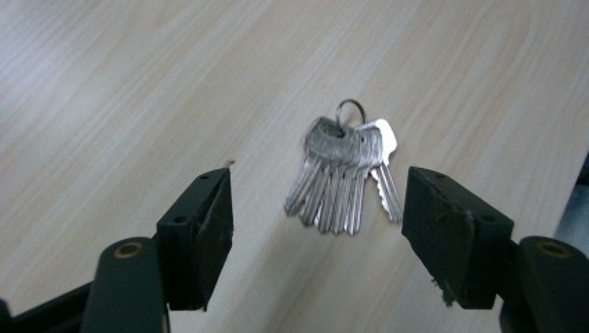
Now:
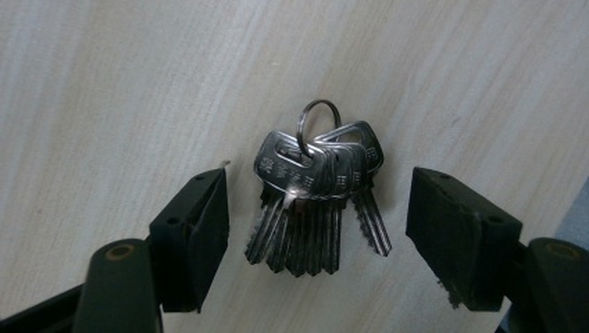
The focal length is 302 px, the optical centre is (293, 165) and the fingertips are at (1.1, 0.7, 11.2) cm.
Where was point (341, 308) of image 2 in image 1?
[357, 274]
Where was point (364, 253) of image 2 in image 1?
[381, 223]
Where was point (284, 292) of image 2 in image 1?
[309, 246]
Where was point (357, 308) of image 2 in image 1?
[373, 278]
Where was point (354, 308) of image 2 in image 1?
[371, 277]
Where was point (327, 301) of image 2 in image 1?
[345, 261]
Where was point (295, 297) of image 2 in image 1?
[317, 253]
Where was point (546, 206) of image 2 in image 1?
[541, 209]
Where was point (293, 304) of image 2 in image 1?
[314, 260]
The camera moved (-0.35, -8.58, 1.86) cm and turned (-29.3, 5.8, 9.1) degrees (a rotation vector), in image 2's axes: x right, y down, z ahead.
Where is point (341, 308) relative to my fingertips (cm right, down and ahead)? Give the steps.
In image 1: (357, 274)
Lens distortion: small
Without the rotation = (357, 274) rotated by (29.3, -5.8, -9.1) degrees = (327, 106)
Disparity in y = 106 − 308 = -202 px
Pixels from centre = 106 − 165 = -59 px
Depth = (focal length × move down − pixels from centre × move ahead) ÷ disparity = (302 × (-8.58) − (-59) × 1.86) ÷ (-202) = (-2591.16 − (-109.74)) ÷ (-202) = -2481.42 ÷ (-202) = 12.3 cm
Right of the camera = (x − centre x) × depth ÷ focal length = (341 − 293) × 12.3 ÷ 302 = 2.0 cm
Down from the camera = (y − centre y) × depth ÷ focal length = (308 − 165) × 12.3 ÷ 302 = 5.8 cm
Offset = (right, down, depth) − fingertips = (2.0, 5.8, 12.3) − (1.1, 0.7, 11.2) = (0.9, 5.1, 1.1) cm
Between the fingers? no
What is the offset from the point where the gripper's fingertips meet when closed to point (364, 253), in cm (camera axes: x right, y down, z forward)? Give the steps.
In image 1: (381, 223)
Lens distortion: small
Without the rotation = (381, 223) rotated by (29.3, -5.8, -9.1) degrees = (347, 52)
Disparity in y = 52 − 253 = -201 px
Pixels from centre = 52 − 165 = -113 px
Depth = (focal length × move down − pixels from centre × move ahead) ÷ disparity = (302 × (-8.58) − (-113) × 1.86) ÷ (-201) = (-2591.16 − (-210.18)) ÷ (-201) = -2380.98 ÷ (-201) = 11.8 cm
Right of the camera = (x − centre x) × depth ÷ focal length = (364 − 293) × 11.8 ÷ 302 = 2.8 cm
Down from the camera = (y − centre y) × depth ÷ focal length = (253 − 165) × 11.8 ÷ 302 = 3.4 cm
Offset = (right, down, depth) − fingertips = (2.8, 3.4, 11.8) − (1.1, 0.7, 11.2) = (1.7, 2.7, 0.6) cm
Between the fingers? no
